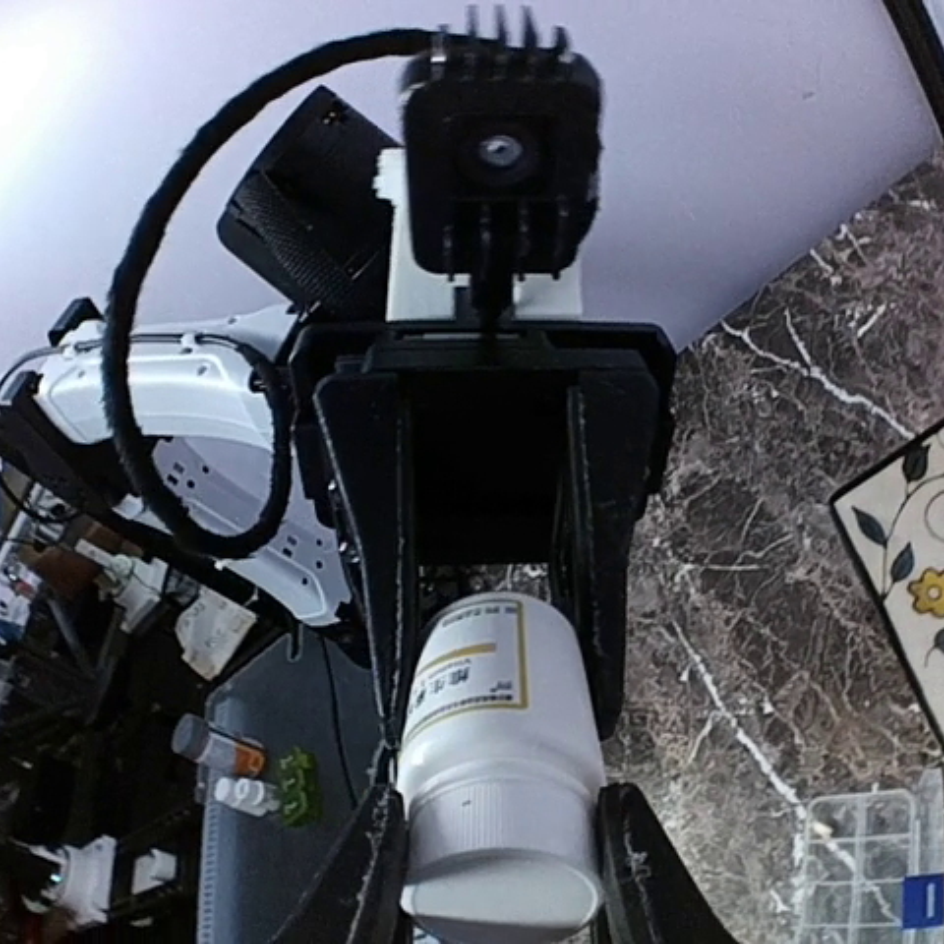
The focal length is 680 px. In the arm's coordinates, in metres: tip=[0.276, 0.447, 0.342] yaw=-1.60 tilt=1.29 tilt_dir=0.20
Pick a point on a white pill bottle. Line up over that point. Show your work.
White pill bottle: pixel (500, 767)
Where the gripper would land: (503, 815)
Error right in the picture ≈ 0.008 m
Error up in the picture ≈ 0.003 m
Picture right, in the arm's axes = (cos(yaw), sin(yaw)) = (cos(-1.60), sin(-1.60)) = (-0.029, -1.000)
Picture up, in the arm's axes = (-sin(yaw), cos(yaw)) = (1.000, -0.029)
Move = error right × picture right + error up × picture up = 0.008 × (-0.029, -1.000) + 0.003 × (1.000, -0.029) = (0.003, -0.008) m
Goal = tip + move = (0.276, 0.447) + (0.003, -0.008) = (0.279, 0.439) m
Length of the move = √(0.003² + (-0.008)²) = 0.009 m
Lined up to begin with (within 0.02 m)? 0.009 < 0.02, so yes
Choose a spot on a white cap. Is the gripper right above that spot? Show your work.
White cap: pixel (504, 860)
Where the gripper would land: (503, 815)
Error right in the picture ≈ 0.008 m
Error up in the picture ≈ -0.010 m
Picture right, in the arm's axes = (cos(yaw), sin(yaw)) = (cos(-1.60), sin(-1.60)) = (-0.029, -1.000)
Picture up, in the arm's axes = (-sin(yaw), cos(yaw)) = (1.000, -0.029)
Move = error right × picture right + error up × picture up = 0.008 × (-0.029, -1.000) + (-0.010) × (1.000, -0.029) = (-0.010, -0.008) m
Goal = tip + move = (0.276, 0.447) + (-0.010, -0.008) = (0.266, 0.439) m
Length of the move = √((-0.010)² + (-0.008)²) = 0.013 m
Lined up (within 0.02 m)? 0.013 < 0.02, so yes
